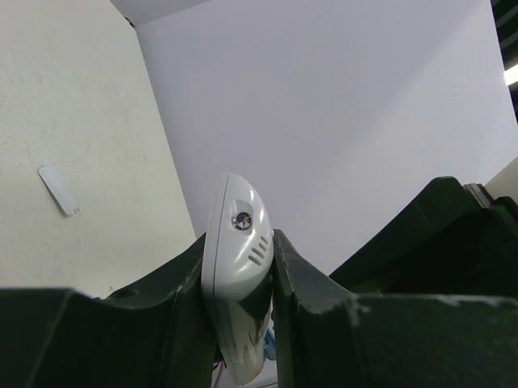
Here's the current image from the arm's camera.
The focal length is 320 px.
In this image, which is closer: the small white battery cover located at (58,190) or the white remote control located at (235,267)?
white remote control
